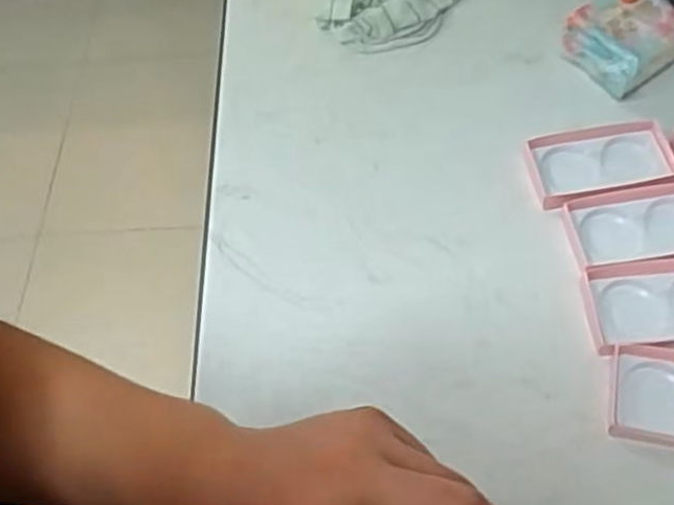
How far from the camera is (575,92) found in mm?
857

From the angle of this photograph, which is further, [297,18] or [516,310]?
[297,18]

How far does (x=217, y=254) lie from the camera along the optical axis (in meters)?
0.787

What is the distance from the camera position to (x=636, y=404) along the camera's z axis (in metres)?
0.659

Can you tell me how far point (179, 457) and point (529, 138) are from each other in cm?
61.1

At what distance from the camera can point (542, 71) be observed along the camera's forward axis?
2.889 ft

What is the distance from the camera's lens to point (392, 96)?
891 mm

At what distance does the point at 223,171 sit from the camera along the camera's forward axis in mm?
837

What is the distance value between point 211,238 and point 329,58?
30.2cm

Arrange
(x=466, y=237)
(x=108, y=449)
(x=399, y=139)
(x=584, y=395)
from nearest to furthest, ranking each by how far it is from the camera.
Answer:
1. (x=108, y=449)
2. (x=584, y=395)
3. (x=466, y=237)
4. (x=399, y=139)

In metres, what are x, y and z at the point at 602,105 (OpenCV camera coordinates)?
(0.299, -0.168, 0.841)

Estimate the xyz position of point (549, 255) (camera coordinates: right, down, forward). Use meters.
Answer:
(0.208, 0.001, 0.734)

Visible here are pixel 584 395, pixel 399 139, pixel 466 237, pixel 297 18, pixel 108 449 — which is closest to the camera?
pixel 108 449

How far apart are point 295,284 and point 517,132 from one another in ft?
0.976

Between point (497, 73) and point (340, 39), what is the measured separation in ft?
0.657

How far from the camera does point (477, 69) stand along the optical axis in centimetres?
88.6

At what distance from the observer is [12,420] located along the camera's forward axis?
34.3 centimetres

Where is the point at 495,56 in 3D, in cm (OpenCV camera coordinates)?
(19.0, -23.6, 89.4)

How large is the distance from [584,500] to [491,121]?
40.7 centimetres

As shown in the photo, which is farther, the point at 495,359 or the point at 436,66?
the point at 436,66

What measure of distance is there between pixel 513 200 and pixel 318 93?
28.9 cm

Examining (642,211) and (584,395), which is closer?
(584,395)

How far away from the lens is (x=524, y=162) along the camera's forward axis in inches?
31.73
